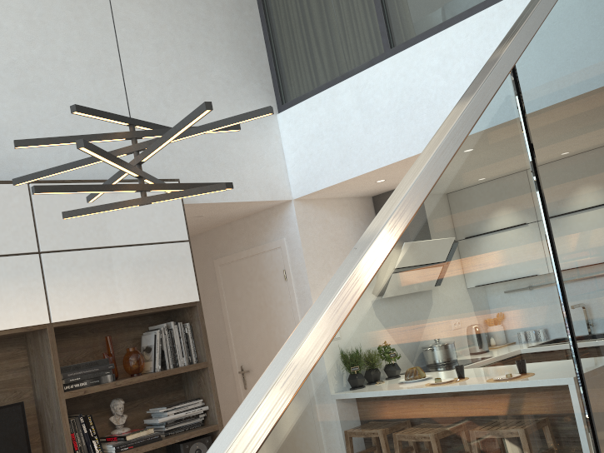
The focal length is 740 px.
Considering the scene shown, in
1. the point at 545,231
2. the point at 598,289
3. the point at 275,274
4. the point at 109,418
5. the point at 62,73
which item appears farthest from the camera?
the point at 275,274

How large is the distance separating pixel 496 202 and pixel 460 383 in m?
0.24

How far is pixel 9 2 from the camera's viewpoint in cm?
456

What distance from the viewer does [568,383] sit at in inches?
36.5

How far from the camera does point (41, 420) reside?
405 centimetres

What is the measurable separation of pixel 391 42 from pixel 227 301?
8.85ft

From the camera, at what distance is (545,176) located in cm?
100

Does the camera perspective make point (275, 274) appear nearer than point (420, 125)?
No

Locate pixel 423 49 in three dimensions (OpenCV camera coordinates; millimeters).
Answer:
(792, -1153, 4910)

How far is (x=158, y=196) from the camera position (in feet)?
8.82

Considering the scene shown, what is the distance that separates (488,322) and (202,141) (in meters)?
4.68

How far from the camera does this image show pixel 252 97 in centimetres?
580

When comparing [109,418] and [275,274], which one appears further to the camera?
[275,274]

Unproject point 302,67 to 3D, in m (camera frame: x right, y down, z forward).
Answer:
(0.00, -1.23, 5.78)

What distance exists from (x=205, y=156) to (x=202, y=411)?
1.85 metres

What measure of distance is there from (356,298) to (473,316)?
0.64ft

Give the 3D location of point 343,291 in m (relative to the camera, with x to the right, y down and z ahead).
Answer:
(0.04, 0.06, 0.68)

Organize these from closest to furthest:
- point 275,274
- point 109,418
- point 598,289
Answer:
point 598,289
point 109,418
point 275,274

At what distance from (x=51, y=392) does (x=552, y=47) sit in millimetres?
3516

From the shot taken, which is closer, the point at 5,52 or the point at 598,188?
the point at 598,188

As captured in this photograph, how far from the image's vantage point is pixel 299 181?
5.80 metres

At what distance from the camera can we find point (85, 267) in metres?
4.13

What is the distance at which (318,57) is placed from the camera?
18.5 ft
